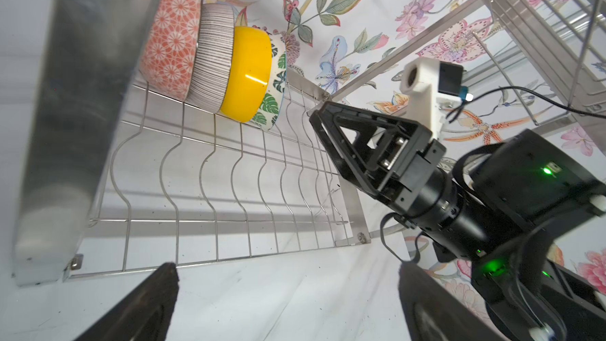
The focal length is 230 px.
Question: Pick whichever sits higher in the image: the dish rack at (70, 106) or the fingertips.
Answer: The dish rack at (70, 106)

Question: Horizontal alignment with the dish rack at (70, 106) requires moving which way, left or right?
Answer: Left

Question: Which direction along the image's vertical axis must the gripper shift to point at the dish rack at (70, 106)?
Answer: Up

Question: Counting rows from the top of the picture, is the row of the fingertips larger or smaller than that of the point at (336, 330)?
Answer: Smaller

